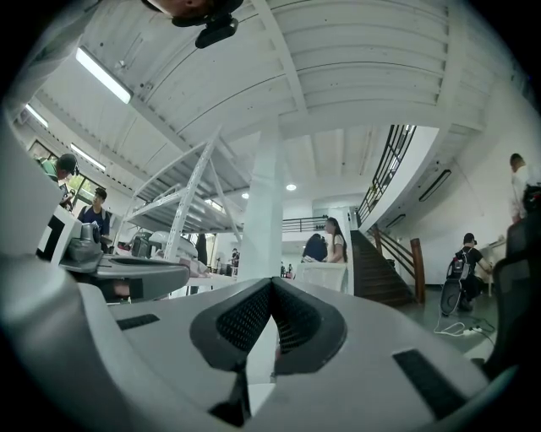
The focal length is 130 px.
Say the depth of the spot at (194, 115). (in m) around 1.33 m
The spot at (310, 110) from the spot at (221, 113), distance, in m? around 1.12 m
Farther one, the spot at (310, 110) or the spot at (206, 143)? the spot at (310, 110)
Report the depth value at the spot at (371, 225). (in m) around 3.80 m
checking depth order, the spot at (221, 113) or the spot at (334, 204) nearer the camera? the spot at (221, 113)
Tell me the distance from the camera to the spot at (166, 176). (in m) around 1.06 m
